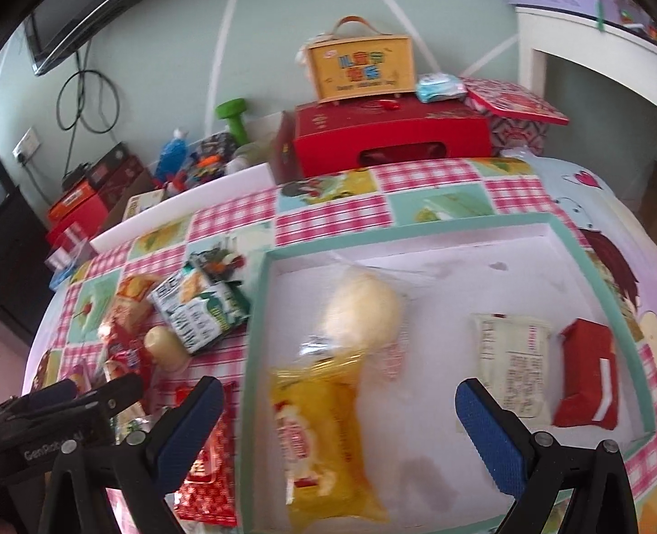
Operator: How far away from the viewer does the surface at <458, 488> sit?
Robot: ~11.8 centimetres
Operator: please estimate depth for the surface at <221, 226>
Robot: ~33.5 centimetres
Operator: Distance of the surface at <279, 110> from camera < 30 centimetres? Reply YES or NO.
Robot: NO
